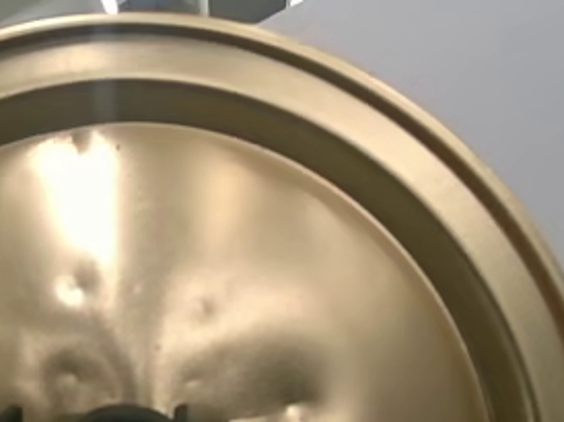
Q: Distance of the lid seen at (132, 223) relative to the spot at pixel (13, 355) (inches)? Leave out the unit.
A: 1.3
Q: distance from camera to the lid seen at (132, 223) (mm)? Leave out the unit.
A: 145
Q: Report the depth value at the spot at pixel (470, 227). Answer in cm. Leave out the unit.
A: 14.6
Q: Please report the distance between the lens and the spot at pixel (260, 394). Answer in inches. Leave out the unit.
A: 5.6
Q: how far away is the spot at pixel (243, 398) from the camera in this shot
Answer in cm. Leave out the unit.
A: 14.3
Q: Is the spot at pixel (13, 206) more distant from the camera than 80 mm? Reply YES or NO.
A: YES
